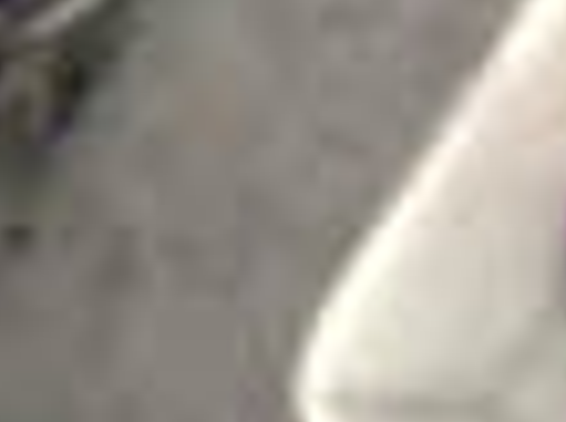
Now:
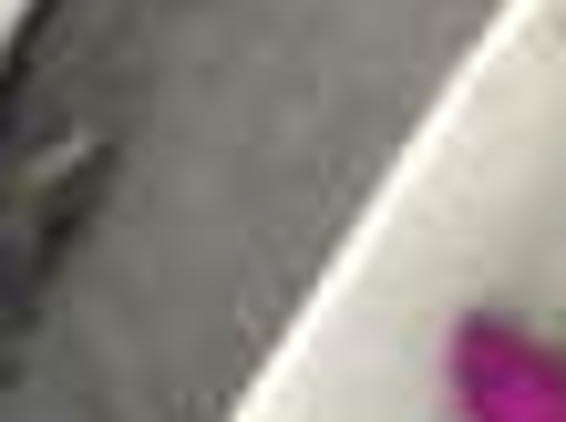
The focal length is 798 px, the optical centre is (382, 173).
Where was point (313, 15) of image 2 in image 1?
out of view
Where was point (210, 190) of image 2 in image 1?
[234, 38]
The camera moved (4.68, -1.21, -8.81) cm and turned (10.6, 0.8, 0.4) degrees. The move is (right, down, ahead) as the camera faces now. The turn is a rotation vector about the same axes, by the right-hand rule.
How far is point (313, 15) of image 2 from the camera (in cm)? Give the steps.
In image 1: out of view, so can't triangulate
Depth ≈ 181.5 cm
